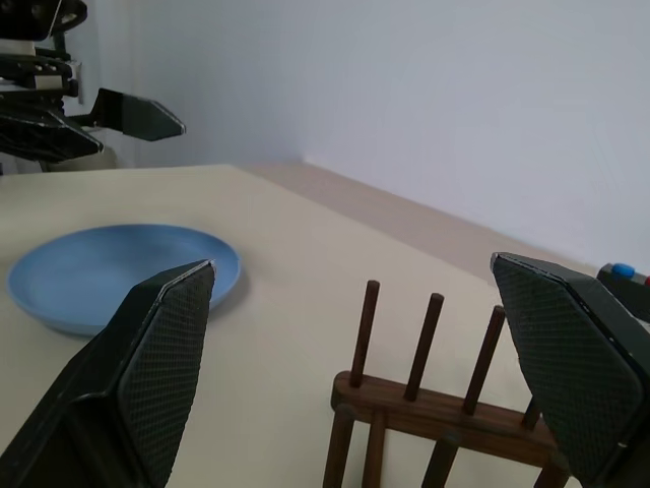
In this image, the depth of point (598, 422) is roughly 65mm.
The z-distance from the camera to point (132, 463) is 62mm.
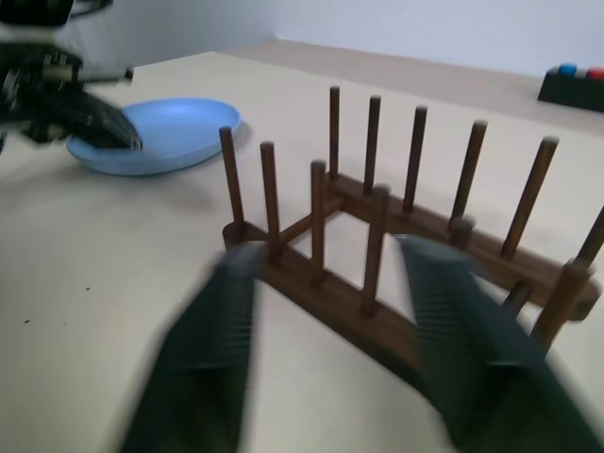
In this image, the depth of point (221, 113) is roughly 488mm.
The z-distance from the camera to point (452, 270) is 78mm.
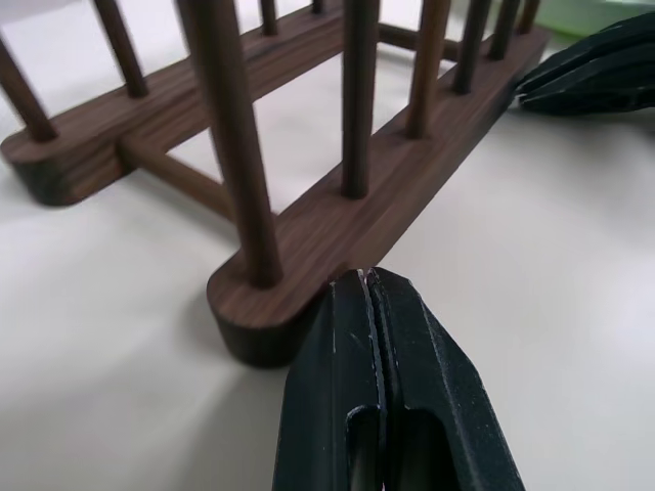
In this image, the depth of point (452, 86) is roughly 169mm.
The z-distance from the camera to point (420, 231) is 140mm.
